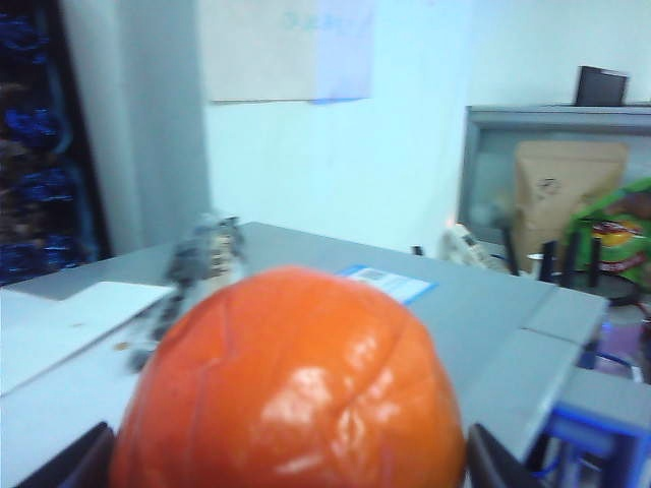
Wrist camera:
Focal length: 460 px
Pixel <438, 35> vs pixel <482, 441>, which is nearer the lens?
pixel <482, 441>
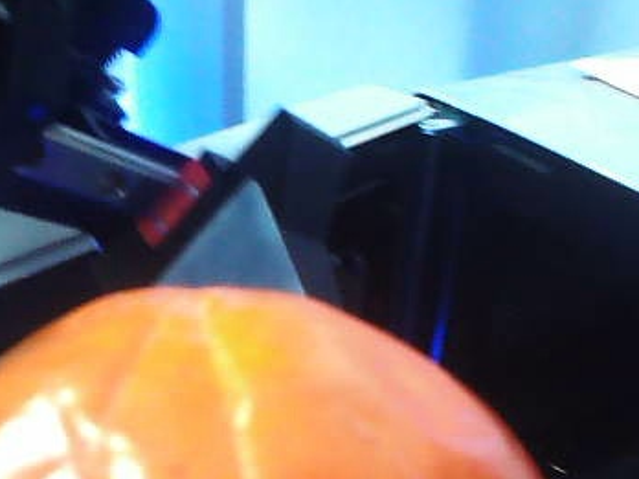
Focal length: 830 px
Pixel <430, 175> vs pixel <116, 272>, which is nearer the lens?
pixel <116, 272>
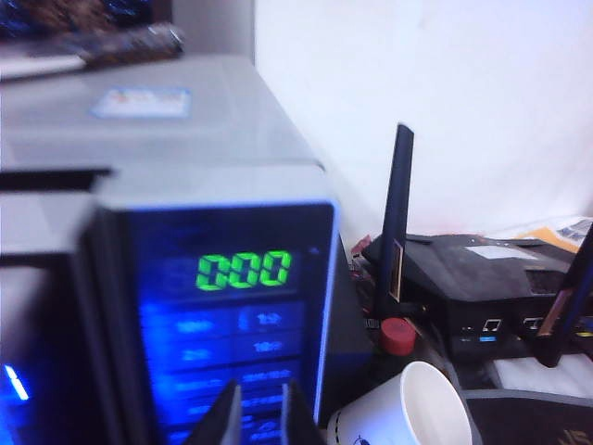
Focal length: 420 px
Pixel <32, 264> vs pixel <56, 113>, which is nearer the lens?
pixel <32, 264>
